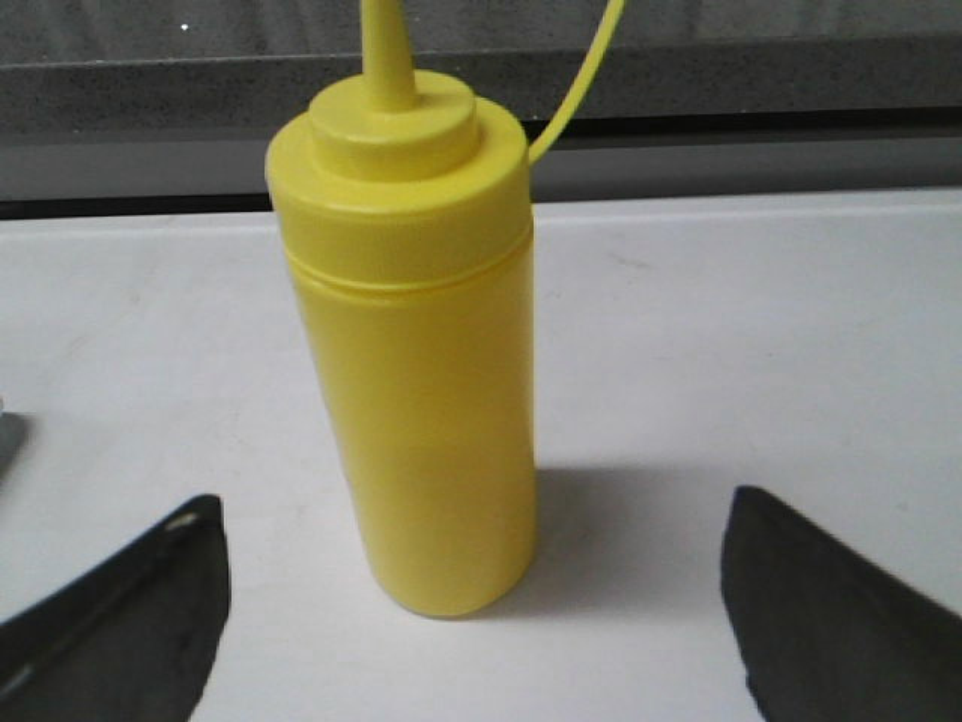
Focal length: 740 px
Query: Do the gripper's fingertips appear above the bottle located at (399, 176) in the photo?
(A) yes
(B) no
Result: B
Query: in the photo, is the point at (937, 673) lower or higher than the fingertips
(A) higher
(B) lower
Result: B
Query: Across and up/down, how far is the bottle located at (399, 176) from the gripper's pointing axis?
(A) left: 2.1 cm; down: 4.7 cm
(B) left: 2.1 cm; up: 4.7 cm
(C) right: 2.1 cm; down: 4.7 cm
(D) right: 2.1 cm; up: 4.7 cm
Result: B
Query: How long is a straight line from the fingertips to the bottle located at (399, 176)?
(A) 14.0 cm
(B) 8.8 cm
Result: B
